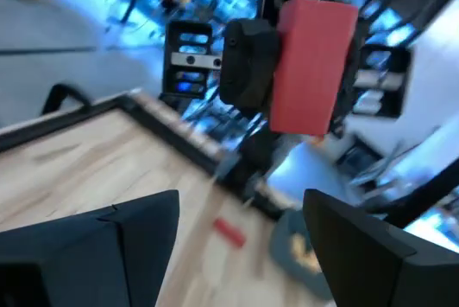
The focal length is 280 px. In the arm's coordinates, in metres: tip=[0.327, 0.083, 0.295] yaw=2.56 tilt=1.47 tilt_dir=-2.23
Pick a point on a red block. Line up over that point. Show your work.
Red block: pixel (315, 27)
Going straight down, the gripper lands: below the picture
Offset right in the picture ≈ 0.004 m
Offset up in the picture ≈ 0.073 m
Picture right, in the arm's axes = (cos(yaw), sin(yaw)) = (cos(2.56), sin(2.56)) = (-0.836, 0.549)
Picture up, in the arm's axes = (-sin(yaw), cos(yaw)) = (-0.549, -0.836)
Move = offset right · picture right + offset up · picture up = 0.004 · (-0.836, 0.549) + 0.073 · (-0.549, -0.836) = (-0.043, -0.059) m
Target = tip + move = (0.327, 0.083) + (-0.043, -0.059) = (0.284, 0.024) m
Length of the move = √((-0.043)² + (-0.059)²) = 0.073 m
Already lined up (within 0.02 m)? 0.073 ≥ 0.02, so no
